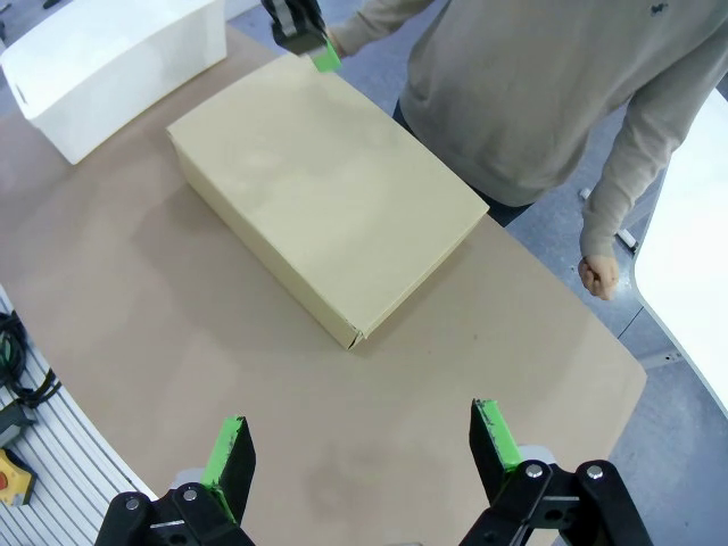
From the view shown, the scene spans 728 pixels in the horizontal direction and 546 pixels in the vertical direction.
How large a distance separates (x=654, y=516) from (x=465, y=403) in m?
1.682

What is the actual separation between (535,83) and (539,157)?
0.144 m

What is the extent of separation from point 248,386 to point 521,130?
533 mm

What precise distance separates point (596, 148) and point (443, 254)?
194.1 cm

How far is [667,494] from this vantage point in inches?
52.52

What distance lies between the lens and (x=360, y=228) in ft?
1.414

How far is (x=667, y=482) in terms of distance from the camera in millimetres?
1351

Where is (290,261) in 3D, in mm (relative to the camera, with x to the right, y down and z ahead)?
(-72, -22, 411)

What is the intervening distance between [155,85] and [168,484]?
58.6 centimetres

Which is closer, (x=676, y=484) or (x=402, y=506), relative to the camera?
(x=402, y=506)

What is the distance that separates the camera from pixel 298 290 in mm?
472

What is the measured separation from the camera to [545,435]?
1.669 ft

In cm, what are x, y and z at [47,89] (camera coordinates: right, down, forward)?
(-47.8, -29.4, 44.4)

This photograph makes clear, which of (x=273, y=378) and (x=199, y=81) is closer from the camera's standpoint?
(x=273, y=378)

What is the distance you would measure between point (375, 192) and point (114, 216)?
0.384 meters

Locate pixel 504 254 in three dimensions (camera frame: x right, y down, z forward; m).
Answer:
(0.208, -0.042, 0.581)

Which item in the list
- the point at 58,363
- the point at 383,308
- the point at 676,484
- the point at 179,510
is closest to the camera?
the point at 179,510

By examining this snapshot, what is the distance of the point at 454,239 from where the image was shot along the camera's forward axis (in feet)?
1.445

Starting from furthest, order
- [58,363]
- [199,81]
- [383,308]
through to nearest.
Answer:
1. [199,81]
2. [58,363]
3. [383,308]

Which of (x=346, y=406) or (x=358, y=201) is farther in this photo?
(x=346, y=406)

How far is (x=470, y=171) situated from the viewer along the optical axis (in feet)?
2.390

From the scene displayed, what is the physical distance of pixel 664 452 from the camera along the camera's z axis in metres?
1.394

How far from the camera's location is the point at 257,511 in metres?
0.440
